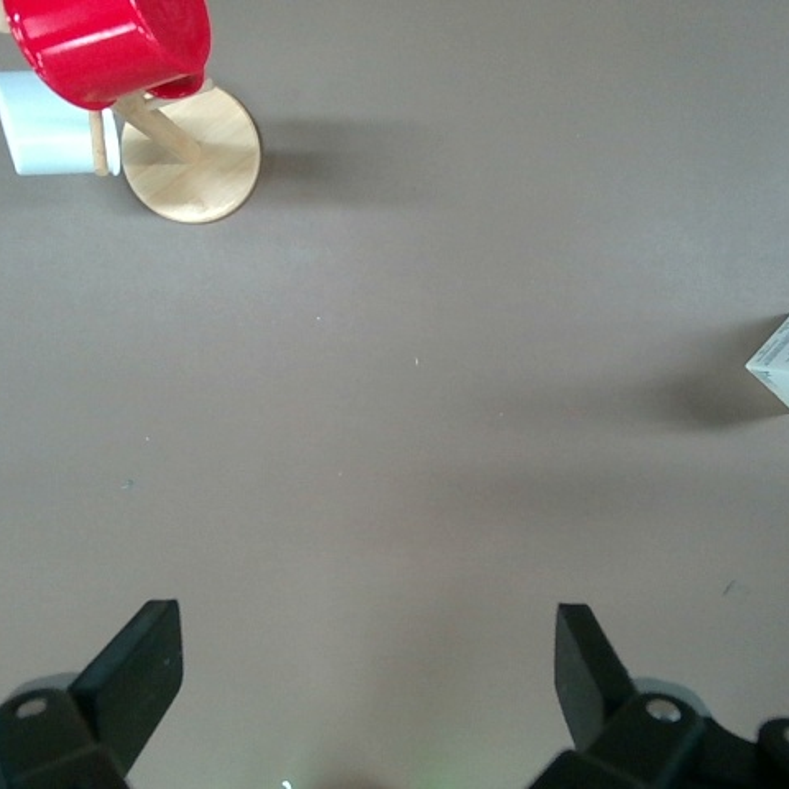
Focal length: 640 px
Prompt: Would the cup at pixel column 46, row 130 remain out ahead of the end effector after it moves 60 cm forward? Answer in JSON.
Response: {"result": false}

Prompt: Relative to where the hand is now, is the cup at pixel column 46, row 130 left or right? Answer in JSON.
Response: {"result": "left"}

